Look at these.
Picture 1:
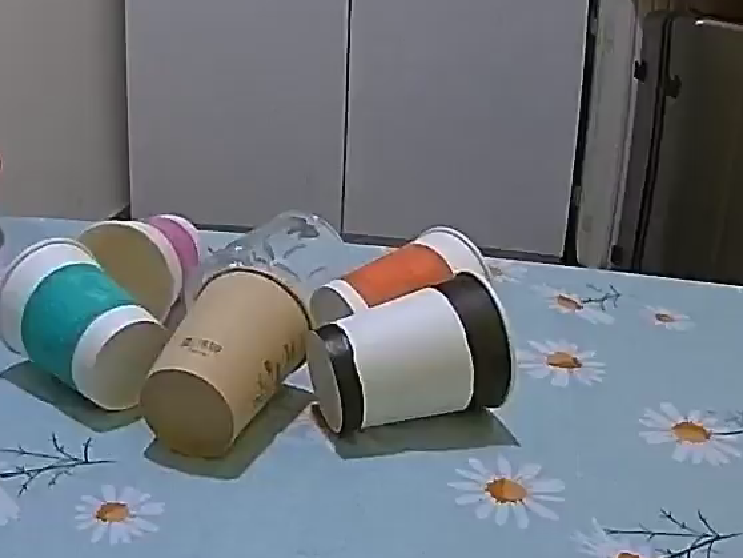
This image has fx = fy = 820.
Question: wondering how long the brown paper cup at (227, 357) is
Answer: 111 millimeters.

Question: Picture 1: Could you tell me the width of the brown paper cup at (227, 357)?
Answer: The brown paper cup at (227, 357): about 58 millimeters.

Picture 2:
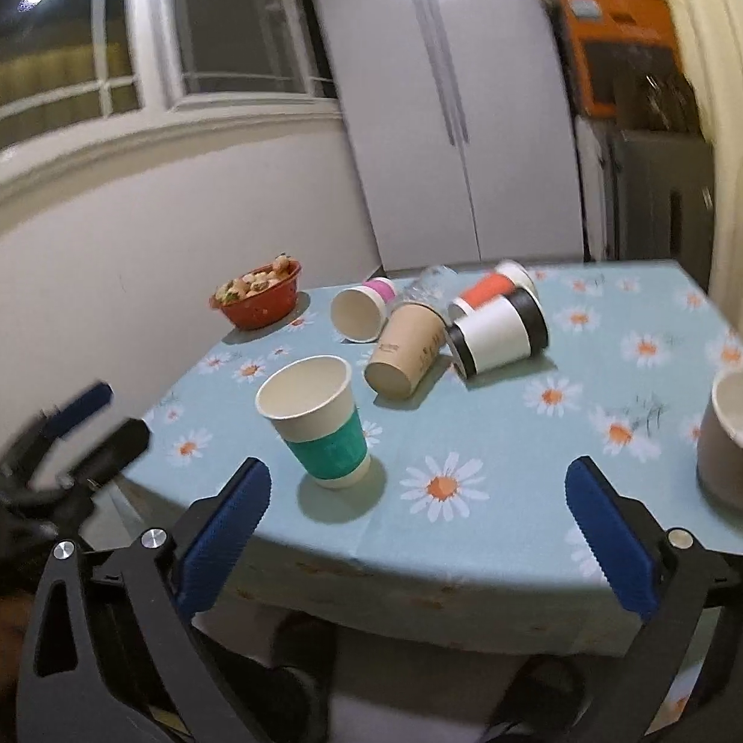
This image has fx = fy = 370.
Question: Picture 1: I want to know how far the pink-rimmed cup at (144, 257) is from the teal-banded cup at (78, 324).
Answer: roughly 91 millimeters

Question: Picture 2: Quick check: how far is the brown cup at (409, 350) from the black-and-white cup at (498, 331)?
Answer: It's about 86 millimeters.

